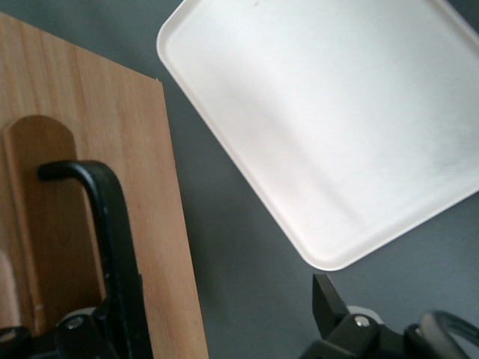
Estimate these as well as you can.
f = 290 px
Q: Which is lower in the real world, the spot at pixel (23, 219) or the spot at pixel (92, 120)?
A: The spot at pixel (92, 120) is lower.
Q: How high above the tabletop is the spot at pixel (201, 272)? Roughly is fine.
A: It's 0 inches up.
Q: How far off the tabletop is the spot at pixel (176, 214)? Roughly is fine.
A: Its height is 6 inches.
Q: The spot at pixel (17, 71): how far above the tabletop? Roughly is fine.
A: Its height is 10 inches.
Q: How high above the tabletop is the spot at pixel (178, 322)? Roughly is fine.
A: Its height is 7 inches.
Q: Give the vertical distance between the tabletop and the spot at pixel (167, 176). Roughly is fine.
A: It's 6 inches up.
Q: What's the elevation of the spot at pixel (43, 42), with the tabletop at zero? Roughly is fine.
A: It's 9 inches up.
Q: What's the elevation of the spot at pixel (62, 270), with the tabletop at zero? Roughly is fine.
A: It's 10 inches up.
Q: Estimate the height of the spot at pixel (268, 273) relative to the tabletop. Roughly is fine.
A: It's 0 inches up.
